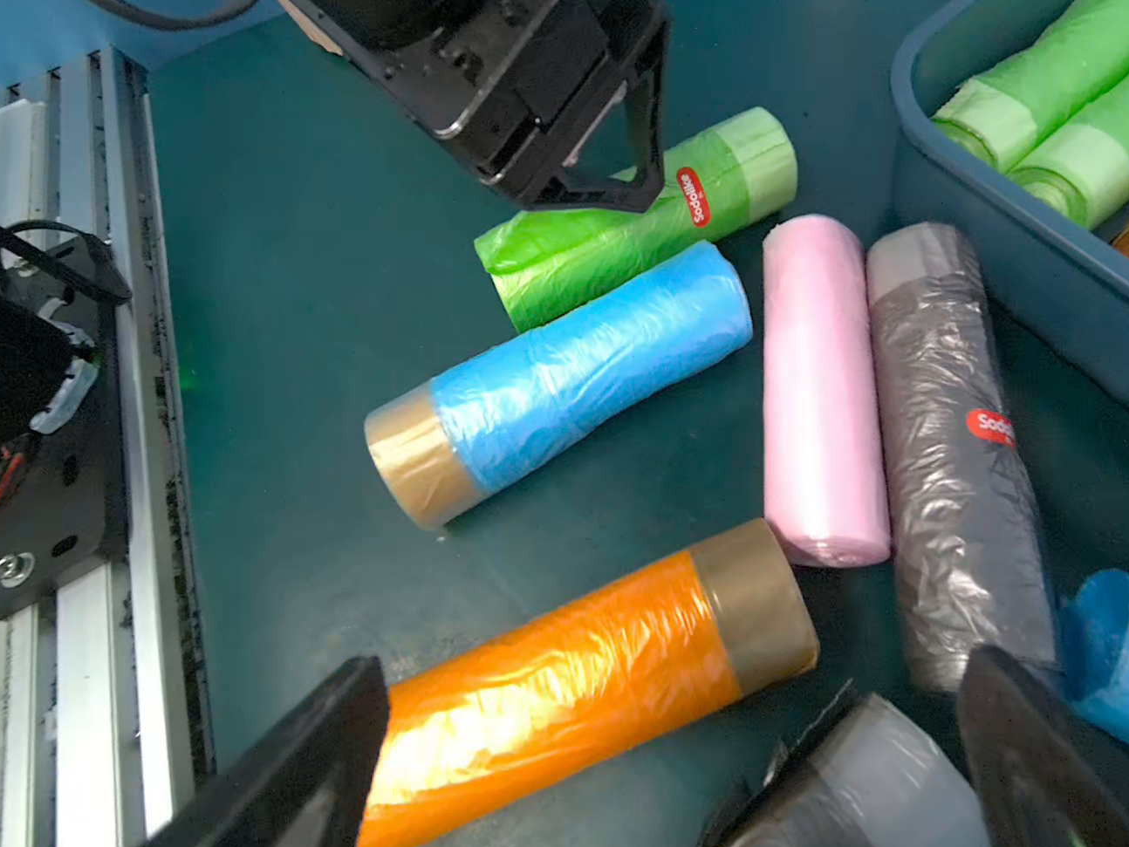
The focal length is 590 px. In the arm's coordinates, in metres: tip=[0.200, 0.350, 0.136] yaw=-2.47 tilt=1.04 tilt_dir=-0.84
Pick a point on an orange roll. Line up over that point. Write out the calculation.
Orange roll: pixel (686, 636)
Spot straight below the gripper: (697, 745)
Gap right in the image: about -0.001 m
Gap up in the image: about 0.025 m
Image right, in the arm's axes = (cos(yaw), sin(yaw)) = (cos(-2.47), sin(-2.47)) = (-0.783, -0.622)
Image up, in the arm's axes = (-sin(yaw), cos(yaw)) = (0.622, -0.783)
Move = gap right * image right + gap up * image up = -0.001 * (-0.783, -0.622) + 0.025 * (0.622, -0.783) = (0.016, -0.019) m
New position = tip + move = (0.200, 0.350) + (0.016, -0.019) = (0.216, 0.331) m
Distance to move = sqrt(0.016^2 + (-0.019)^2) = 0.025 m
Lined up before moving (within 0.02 m)? 0.025 >= 0.02, so no
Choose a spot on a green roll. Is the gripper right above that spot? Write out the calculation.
Green roll: pixel (557, 257)
Spot straight below the gripper: (697, 745)
Gap right in the image: about -0.052 m
Gap up in the image: about 0.168 m
Image right, in the arm's axes = (cos(yaw), sin(yaw)) = (cos(-2.47), sin(-2.47)) = (-0.783, -0.622)
Image up, in the arm's axes = (-sin(yaw), cos(yaw)) = (0.622, -0.783)
Move = gap right * image right + gap up * image up = -0.052 * (-0.783, -0.622) + 0.168 * (0.622, -0.783) = (0.145, -0.099) m
New position = tip + move = (0.200, 0.350) + (0.145, -0.099) = (0.345, 0.251) m
Distance to move = sqrt(0.145^2 + (-0.099)^2) = 0.176 m
Lined up (within 0.02 m)? 0.176 >= 0.02, so no
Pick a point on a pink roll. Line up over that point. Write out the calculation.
Pink roll: pixel (825, 487)
Spot straight below the gripper: (697, 745)
Gap right in the image: about 0.048 m
Gap up in the image: about 0.069 m
Image right, in the arm's axes = (cos(yaw), sin(yaw)) = (cos(-2.47), sin(-2.47)) = (-0.783, -0.622)
Image up, in the arm's axes = (-sin(yaw), cos(yaw)) = (0.622, -0.783)
Move = gap right * image right + gap up * image up = 0.048 * (-0.783, -0.622) + 0.069 * (0.622, -0.783) = (0.005, -0.084) m
New position = tip + move = (0.200, 0.350) + (0.005, -0.084) = (0.205, 0.266) m
Distance to move = sqrt(0.005^2 + (-0.084)^2) = 0.084 m
Lined up before moving (within 0.02 m)? 0.084 >= 0.02, so no
